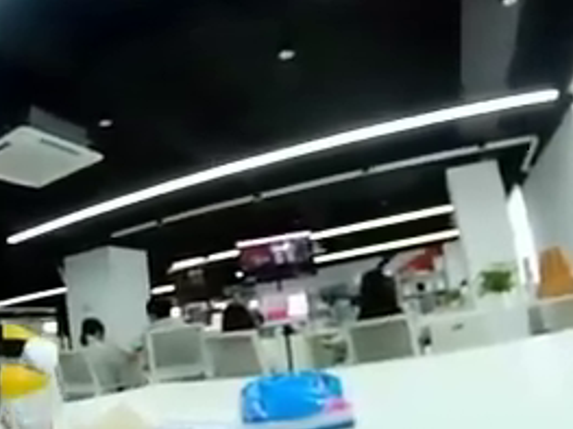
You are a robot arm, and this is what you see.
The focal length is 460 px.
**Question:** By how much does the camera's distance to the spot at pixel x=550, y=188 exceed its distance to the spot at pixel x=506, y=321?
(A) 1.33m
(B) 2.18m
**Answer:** (B) 2.18m

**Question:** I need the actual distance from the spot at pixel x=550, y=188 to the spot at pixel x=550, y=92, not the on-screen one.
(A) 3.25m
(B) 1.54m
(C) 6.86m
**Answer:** (B) 1.54m

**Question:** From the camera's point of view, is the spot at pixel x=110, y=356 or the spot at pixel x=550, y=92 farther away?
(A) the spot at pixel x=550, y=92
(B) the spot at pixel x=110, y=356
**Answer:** (A) the spot at pixel x=550, y=92

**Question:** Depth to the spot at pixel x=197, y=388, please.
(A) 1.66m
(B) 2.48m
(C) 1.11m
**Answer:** (C) 1.11m

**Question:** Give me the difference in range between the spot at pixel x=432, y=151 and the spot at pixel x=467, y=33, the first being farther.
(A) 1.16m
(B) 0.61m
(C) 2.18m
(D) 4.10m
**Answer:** (C) 2.18m

